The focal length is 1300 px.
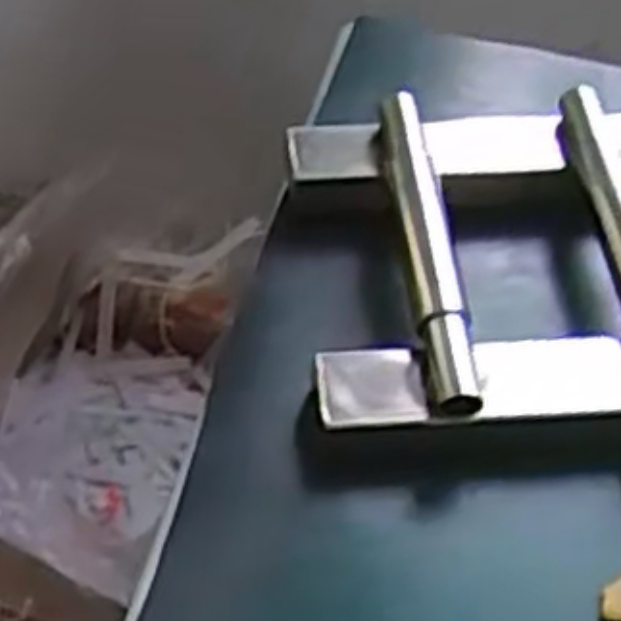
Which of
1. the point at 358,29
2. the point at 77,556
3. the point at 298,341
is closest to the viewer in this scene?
the point at 298,341

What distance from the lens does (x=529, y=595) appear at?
524mm

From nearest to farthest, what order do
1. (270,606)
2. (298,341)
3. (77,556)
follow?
(270,606)
(298,341)
(77,556)

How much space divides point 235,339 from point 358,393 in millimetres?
84

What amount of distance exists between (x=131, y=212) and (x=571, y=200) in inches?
27.30

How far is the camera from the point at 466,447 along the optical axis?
0.558 meters

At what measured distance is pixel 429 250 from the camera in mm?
596

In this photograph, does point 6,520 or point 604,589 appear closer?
point 604,589

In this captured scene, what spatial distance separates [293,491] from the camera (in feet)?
1.803

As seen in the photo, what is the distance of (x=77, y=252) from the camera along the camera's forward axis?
122.6 centimetres

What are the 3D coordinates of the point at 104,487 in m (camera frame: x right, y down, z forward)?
(-0.180, 0.155, 1.142)

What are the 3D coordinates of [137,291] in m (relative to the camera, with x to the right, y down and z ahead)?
(-0.164, -0.018, 1.230)

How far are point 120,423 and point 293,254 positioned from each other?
1.901 ft

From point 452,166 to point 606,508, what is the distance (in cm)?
19.1

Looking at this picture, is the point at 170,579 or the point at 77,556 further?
the point at 77,556

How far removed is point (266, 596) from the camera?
1.676ft

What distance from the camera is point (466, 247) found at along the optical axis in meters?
0.652

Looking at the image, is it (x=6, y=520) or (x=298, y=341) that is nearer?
(x=298, y=341)

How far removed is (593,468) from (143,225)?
2.508 feet

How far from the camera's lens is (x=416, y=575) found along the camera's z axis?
526 mm

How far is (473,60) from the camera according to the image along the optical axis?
769mm

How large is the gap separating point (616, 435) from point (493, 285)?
4.08 inches

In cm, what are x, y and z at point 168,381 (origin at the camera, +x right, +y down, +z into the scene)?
(-13.3, 6.6, 121.4)
